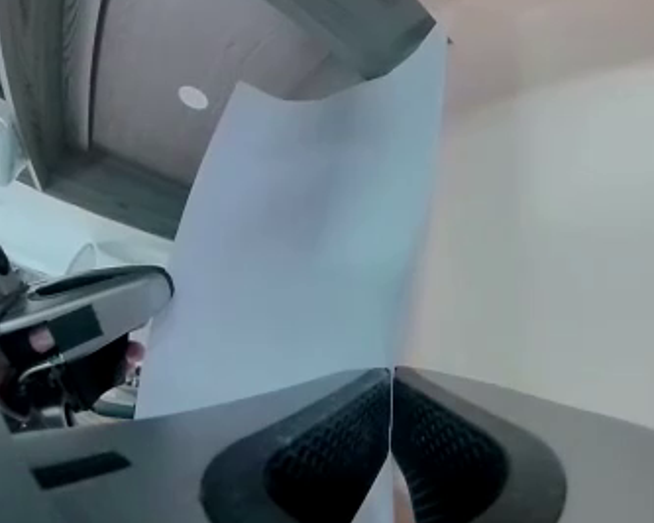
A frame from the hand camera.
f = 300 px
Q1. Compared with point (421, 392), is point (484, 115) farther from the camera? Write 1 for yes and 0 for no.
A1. 1

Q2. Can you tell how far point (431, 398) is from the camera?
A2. The distance from the camera to point (431, 398) is 8.3 centimeters.

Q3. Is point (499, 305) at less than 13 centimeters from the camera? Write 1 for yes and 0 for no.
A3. 1

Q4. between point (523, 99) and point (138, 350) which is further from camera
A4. For point (523, 99) versus point (138, 350), the deeper object is point (138, 350).

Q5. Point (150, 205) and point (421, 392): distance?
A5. The Euclidean distance from point (150, 205) to point (421, 392) measures 72.7 centimeters.

